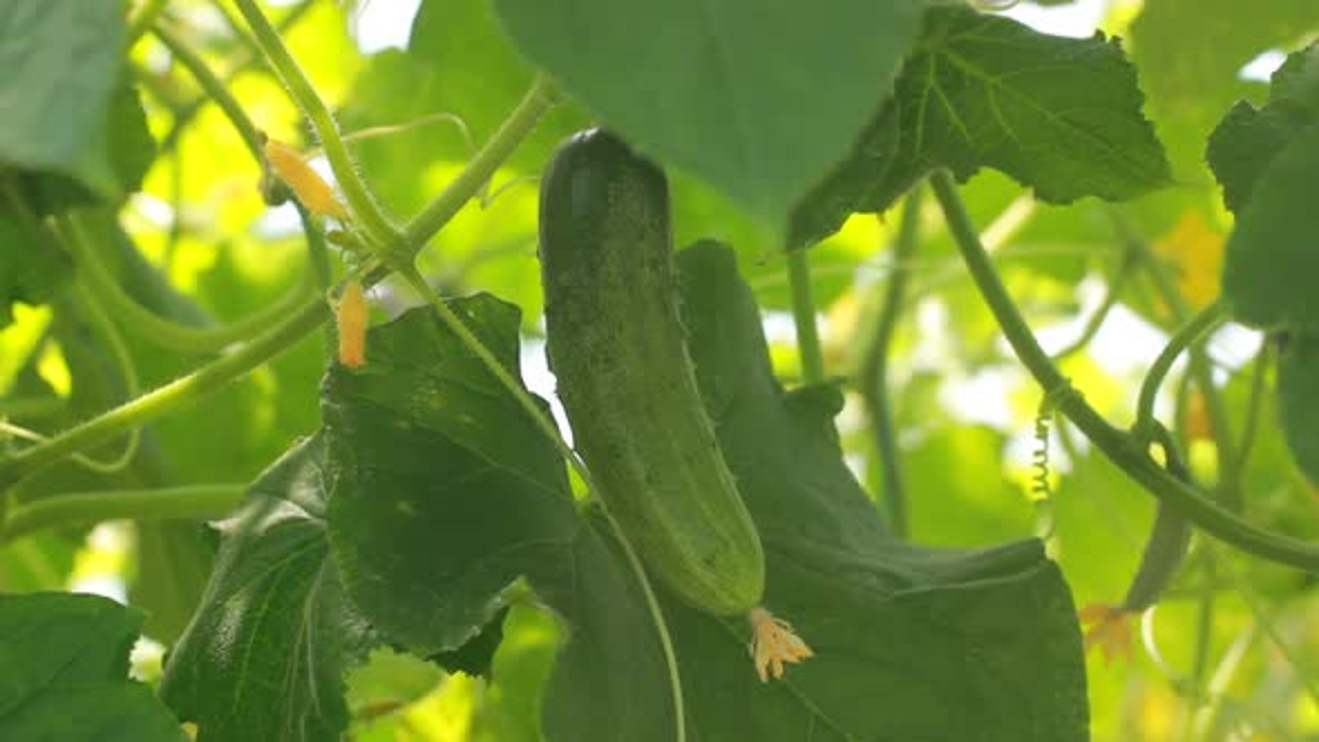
Input: I'm wondering whether the cucumber seen at (638,376) is less wide than 6 cm. Write 1 for yes and 0 for no.
Output: 1
Input: real length of the dried yellow flower seen at (305,182) (cm)?
Output: 2.7 cm
Input: The cucumber seen at (638,376) is how far from the camera (cm)?
Output: 74.5 cm
Input: Give me the width of the dried yellow flower seen at (305,182), please. [cm]
Output: 0.7 cm
Input: Which is the more faraway one, the dried yellow flower seen at (305,182) or the yellow flower seen at (1194,258)?
Output: the yellow flower
